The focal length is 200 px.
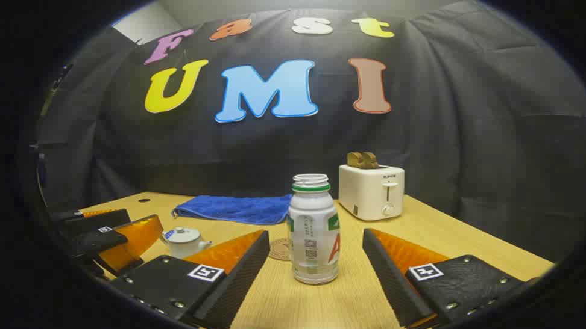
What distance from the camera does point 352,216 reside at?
47.3cm

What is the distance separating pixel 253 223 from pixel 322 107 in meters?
0.47

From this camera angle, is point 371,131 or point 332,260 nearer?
point 332,260

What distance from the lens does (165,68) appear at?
72.6 cm

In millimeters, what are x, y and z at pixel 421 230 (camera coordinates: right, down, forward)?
(274, 155, 335)

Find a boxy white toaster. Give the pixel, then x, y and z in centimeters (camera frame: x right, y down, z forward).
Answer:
(371,190), at (17.6, 6.3, 41.5)

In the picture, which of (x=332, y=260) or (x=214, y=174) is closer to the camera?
(x=332, y=260)

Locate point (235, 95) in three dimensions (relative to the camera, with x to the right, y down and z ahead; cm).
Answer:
(-21.2, -29.4, 67.5)

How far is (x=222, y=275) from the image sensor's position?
78mm

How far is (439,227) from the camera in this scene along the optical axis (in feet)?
1.09

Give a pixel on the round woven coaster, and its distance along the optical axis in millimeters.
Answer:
[280, 249], 313 millimeters

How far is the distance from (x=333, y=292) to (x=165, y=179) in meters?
0.83

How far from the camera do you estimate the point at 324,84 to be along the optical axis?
641 mm

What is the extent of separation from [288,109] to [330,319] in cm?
65.4

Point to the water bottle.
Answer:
[313, 229]

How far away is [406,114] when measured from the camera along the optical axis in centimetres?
62.4

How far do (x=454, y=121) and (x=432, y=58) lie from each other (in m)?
0.32

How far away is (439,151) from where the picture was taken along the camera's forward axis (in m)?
0.59

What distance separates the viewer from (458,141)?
546 mm
